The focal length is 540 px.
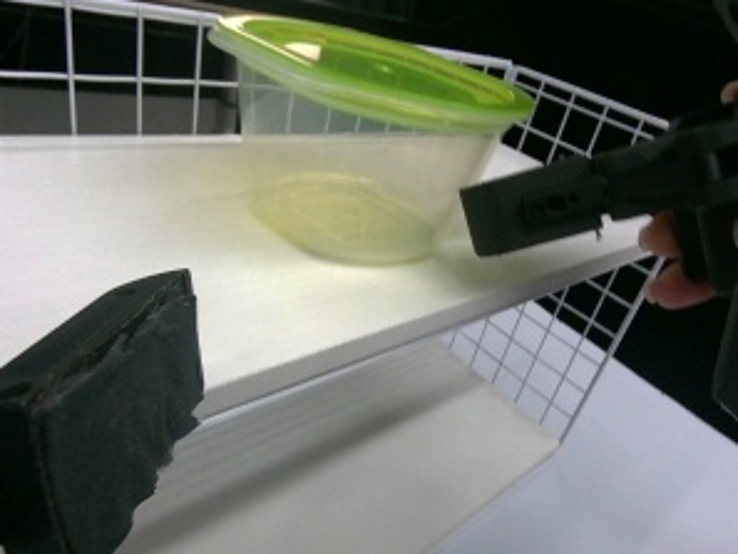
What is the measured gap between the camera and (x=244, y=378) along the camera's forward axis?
13.1 cm

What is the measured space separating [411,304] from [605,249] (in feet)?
0.44

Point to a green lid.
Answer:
(391, 78)

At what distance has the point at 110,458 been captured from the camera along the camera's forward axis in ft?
0.22

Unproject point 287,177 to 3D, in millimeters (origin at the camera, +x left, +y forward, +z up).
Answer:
(26, 176, 32)

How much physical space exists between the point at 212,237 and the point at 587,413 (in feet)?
1.30

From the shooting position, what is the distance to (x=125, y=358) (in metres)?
0.07

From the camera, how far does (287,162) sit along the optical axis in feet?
0.56

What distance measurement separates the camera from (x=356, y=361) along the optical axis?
156 millimetres

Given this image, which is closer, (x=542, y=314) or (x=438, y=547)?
(x=438, y=547)

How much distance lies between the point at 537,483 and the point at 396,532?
13.1cm

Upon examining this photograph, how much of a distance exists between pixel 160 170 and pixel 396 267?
0.11 meters

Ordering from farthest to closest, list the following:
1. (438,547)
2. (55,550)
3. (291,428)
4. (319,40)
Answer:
(291,428), (438,547), (319,40), (55,550)

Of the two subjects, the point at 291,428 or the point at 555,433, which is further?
the point at 555,433

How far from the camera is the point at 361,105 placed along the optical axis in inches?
5.93

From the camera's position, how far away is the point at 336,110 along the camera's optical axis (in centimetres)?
15.4

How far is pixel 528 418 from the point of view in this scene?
0.42 meters

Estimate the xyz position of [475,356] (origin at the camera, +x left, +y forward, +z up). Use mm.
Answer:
(-96, 477, -71)
